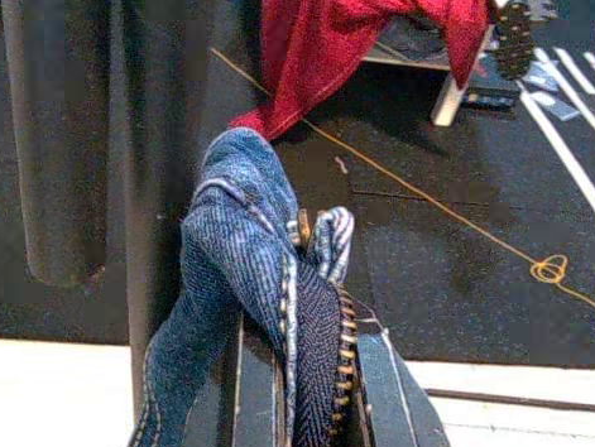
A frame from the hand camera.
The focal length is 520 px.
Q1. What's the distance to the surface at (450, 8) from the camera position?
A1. 45.0 in

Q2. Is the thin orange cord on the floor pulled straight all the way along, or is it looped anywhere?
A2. It is mostly straight but has a small tangle of loops towards the right.

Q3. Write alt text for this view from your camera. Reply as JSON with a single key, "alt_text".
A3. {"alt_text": "A robot gripper holding a bunched piece of blue denim with a metal zip, with red cloth and a thin orange cord beyond it over a black floor."}

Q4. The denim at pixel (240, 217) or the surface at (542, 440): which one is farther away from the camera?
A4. the surface at (542, 440)

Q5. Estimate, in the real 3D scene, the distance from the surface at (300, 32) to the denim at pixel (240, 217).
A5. 46.7 in

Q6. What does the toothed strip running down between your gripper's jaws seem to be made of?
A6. Dark woven fabric tape with brass-coloured metal teeth

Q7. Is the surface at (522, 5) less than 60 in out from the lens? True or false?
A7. true

